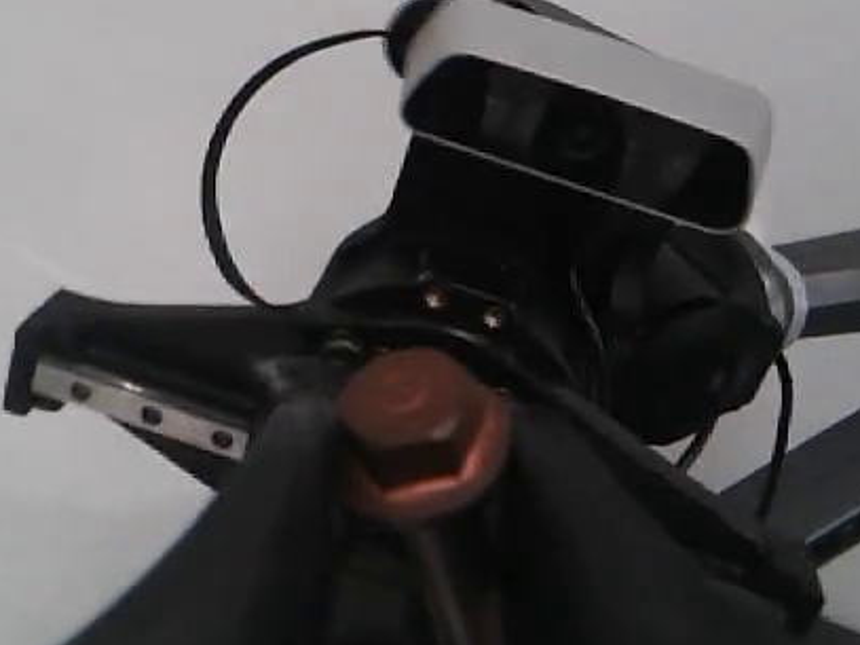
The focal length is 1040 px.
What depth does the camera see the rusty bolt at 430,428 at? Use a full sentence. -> The rusty bolt at 430,428 sits 0.101 meters from the camera.
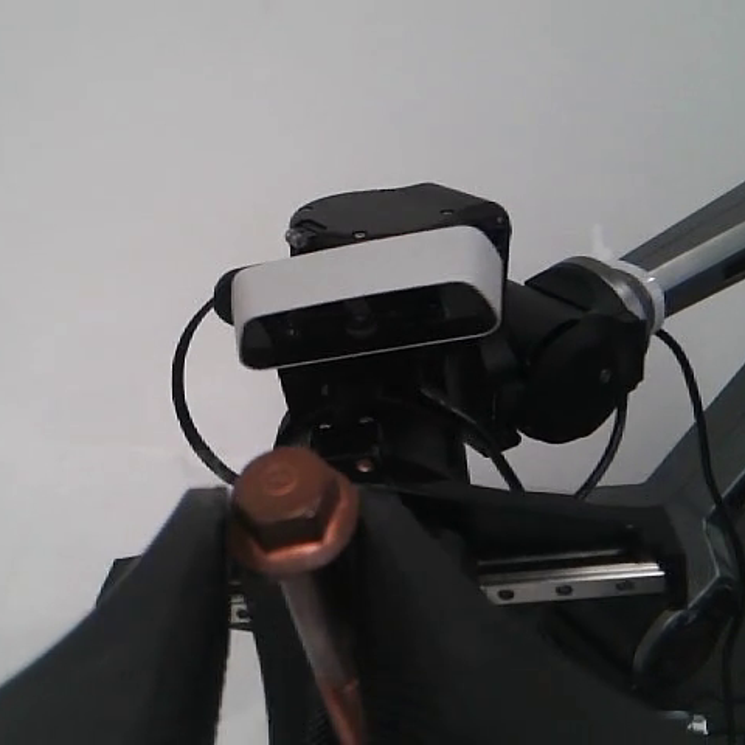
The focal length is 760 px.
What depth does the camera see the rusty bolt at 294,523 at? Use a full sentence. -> The rusty bolt at 294,523 sits 0.100 meters from the camera.
